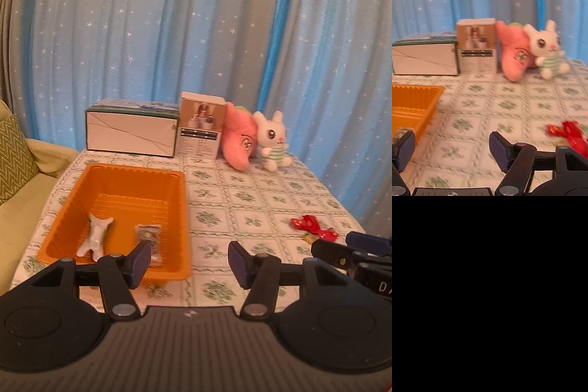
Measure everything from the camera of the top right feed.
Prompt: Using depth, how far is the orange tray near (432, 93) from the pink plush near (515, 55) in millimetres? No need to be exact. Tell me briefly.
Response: approx 310 millimetres

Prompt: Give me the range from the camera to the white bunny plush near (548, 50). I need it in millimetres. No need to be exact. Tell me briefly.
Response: Close to 597 millimetres.

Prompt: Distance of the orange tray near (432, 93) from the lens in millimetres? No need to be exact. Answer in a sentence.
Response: It's about 488 millimetres away.

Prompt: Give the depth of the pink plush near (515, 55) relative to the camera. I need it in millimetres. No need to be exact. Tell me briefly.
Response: Approximately 639 millimetres.

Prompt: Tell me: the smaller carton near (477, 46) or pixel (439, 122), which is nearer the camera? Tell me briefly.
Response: Going with pixel (439, 122).

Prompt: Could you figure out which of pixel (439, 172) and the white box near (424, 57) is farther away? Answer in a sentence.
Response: My answer is the white box near (424, 57).

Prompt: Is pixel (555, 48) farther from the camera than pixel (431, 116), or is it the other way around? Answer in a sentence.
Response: Pixel (555, 48) sits farther back.

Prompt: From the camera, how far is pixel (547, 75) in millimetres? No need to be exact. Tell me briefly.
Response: 613 millimetres from the camera.

